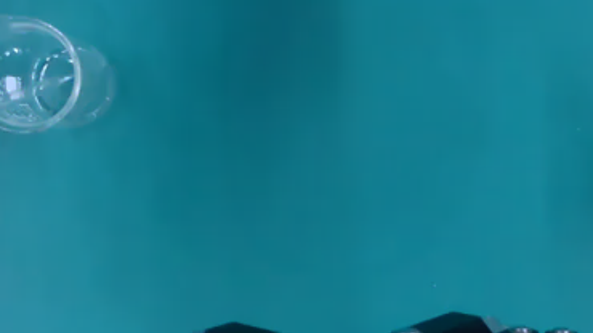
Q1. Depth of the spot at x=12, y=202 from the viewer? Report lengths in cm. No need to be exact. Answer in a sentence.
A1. In camera coordinates, the spot at x=12, y=202 has a depth of 46 centimeters.

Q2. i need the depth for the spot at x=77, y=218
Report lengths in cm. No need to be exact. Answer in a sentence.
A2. The range from the camera to the spot at x=77, y=218 is 46 centimeters.

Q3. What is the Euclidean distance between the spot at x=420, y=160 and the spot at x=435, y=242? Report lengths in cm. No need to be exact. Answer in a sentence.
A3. A straight line from the spot at x=420, y=160 to the spot at x=435, y=242 would be 5 centimeters long.

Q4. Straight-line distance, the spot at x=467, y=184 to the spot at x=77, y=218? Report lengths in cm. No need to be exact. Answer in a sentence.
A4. The direct distance between the spot at x=467, y=184 and the spot at x=77, y=218 works out to 24 centimeters.

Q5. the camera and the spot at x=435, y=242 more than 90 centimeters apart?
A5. No.

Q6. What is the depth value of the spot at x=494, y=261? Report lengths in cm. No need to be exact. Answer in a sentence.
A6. Seen from the camera, the spot at x=494, y=261 lies at a depth of 44 centimeters.

